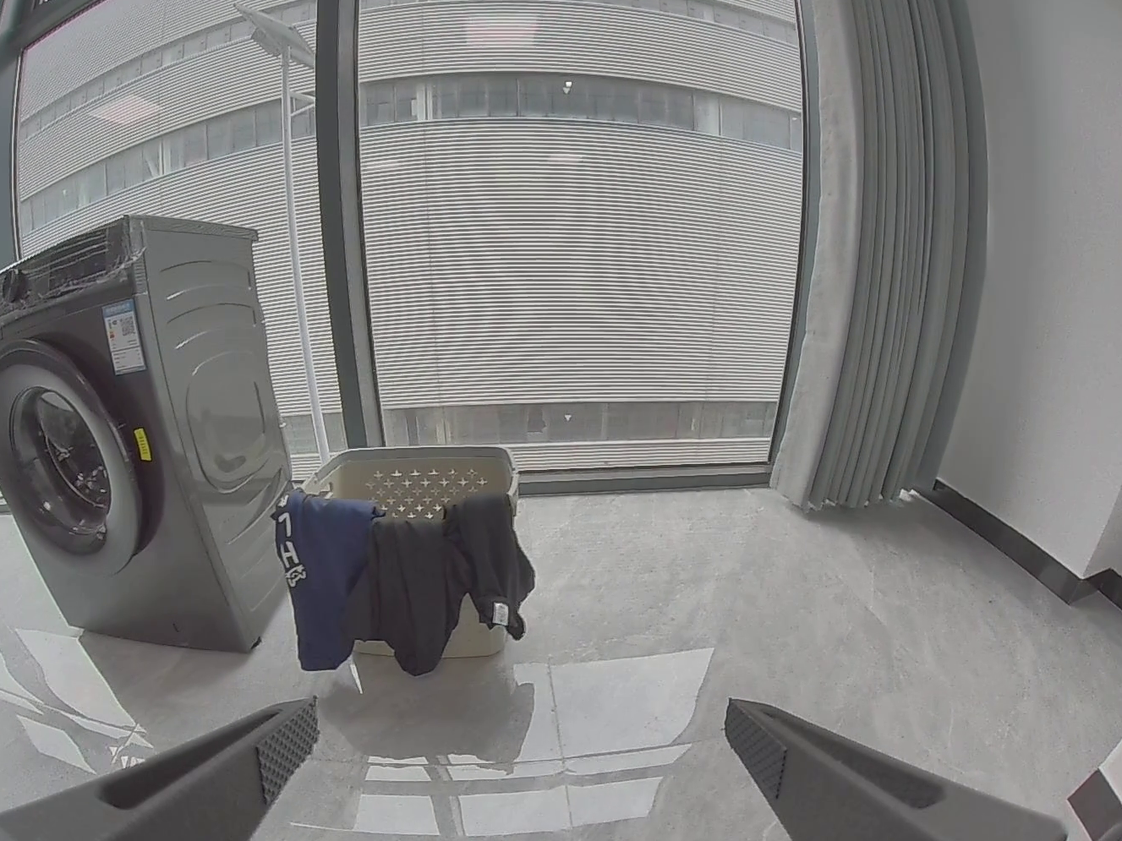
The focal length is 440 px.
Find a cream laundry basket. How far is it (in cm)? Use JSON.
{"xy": [410, 482], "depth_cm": 92.1}
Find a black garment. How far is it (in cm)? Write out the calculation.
Pixel: (410, 590)
Edges: (360, 577), (459, 608)
Size in the image = √((459 - 360)² + (608 - 577)²) = 104 px
Actual size ≈ 16.8 cm
Distance = focal length × actual size / size in the image = 440 × 16.8 / 104 = 71.1 cm
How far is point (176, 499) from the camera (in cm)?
64.1
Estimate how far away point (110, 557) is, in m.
0.648
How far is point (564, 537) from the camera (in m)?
1.233
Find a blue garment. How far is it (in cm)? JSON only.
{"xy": [320, 536], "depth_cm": 65.8}
